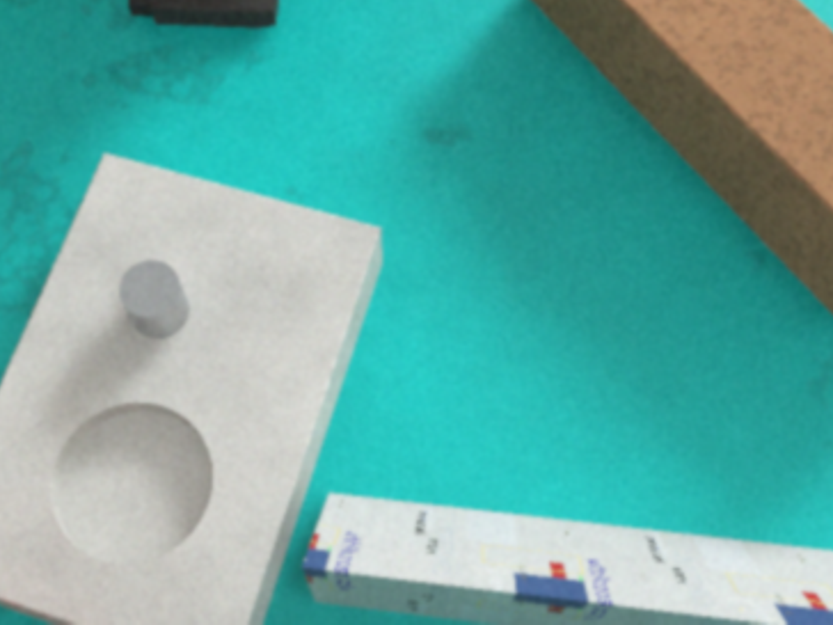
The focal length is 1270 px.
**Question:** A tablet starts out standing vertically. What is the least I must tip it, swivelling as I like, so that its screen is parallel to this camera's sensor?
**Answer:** Approximately 69 degrees.

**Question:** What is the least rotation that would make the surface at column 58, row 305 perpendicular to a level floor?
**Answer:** Approximately 90 degrees.

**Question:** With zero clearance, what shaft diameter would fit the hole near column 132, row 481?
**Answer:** Approximately 4 cm.

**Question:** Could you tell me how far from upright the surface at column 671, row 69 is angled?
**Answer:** Approximately 1 degree.

